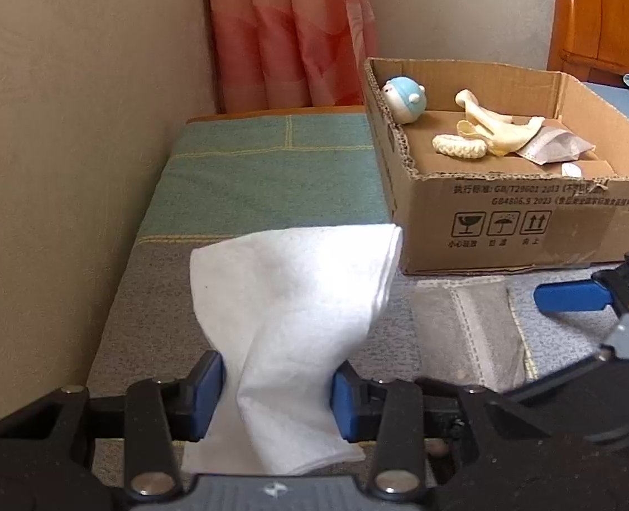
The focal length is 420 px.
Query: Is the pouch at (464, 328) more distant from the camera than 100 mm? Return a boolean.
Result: True
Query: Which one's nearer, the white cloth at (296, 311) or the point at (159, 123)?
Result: The nearer to the camera, of the white cloth at (296, 311) and the point at (159, 123), is the white cloth at (296, 311).
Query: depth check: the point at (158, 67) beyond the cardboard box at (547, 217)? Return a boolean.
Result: True
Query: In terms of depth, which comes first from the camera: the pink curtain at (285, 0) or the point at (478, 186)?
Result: In this photo, of the pink curtain at (285, 0) and the point at (478, 186), the one closer to the camera is the point at (478, 186).
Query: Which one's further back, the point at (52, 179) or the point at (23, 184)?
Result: Of the two, the point at (52, 179) and the point at (23, 184), the farther is the point at (52, 179).
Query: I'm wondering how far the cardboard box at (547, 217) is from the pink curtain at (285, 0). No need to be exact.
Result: The segment joining the pink curtain at (285, 0) and the cardboard box at (547, 217) has a length of 623 mm.
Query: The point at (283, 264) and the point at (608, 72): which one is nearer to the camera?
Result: Comparing how far the point at (283, 264) and the point at (608, 72) are from the camera, the nearer is the point at (283, 264).
